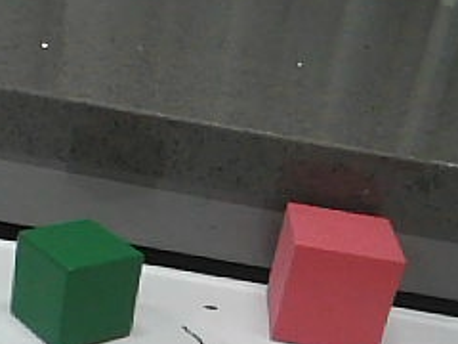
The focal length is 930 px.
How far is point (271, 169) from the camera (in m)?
0.550
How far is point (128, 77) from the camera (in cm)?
60.3
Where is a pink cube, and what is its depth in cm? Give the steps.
Pixel: (340, 260)
Endpoints: (271, 269), (395, 290)
Size in pixels = sqrt((395 - 271)^2 + (290 - 269)^2) = 126 px
Physical size: about 7.0 cm
Distance = focal length * physical size / size in pixels = 930 * 7.0 / 126 = 51.7 cm
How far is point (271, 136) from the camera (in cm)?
54.1
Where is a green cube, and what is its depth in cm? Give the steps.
Pixel: (77, 270)
Endpoints: (13, 280), (136, 291)
Size in pixels = sqrt((136 - 13)^2 + (291 - 280)^2) = 123 px
Physical size: about 6.5 cm
Distance = focal length * physical size / size in pixels = 930 * 6.5 / 123 = 49.1 cm
